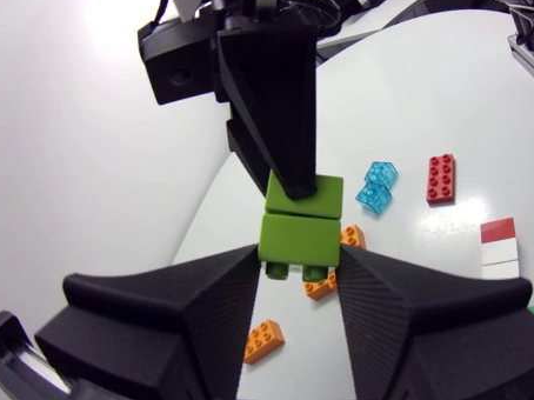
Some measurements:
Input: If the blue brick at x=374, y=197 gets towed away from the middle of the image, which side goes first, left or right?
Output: right
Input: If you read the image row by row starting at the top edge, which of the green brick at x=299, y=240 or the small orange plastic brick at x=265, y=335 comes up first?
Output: the green brick
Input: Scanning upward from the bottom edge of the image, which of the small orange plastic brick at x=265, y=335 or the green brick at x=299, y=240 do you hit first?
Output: the small orange plastic brick
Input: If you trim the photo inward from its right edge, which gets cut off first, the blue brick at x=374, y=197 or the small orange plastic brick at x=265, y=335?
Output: the blue brick
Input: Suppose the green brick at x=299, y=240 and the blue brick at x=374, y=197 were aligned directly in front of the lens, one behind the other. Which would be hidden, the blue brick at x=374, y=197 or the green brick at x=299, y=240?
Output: the blue brick
